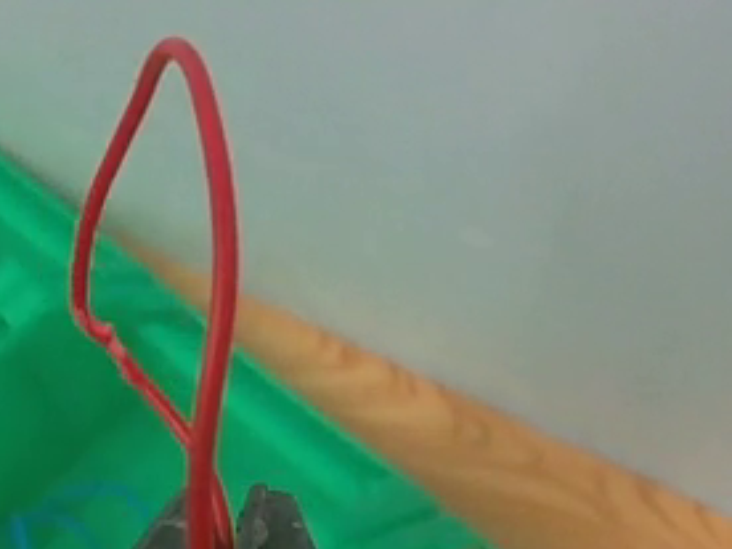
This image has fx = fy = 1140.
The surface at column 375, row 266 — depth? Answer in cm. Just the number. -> 35.3
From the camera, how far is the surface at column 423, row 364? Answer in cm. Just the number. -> 38.5
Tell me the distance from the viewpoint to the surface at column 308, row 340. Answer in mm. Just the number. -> 401
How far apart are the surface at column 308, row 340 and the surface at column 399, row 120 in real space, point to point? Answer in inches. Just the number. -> 5.0
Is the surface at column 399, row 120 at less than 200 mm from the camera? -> no
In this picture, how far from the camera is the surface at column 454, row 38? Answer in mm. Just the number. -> 262
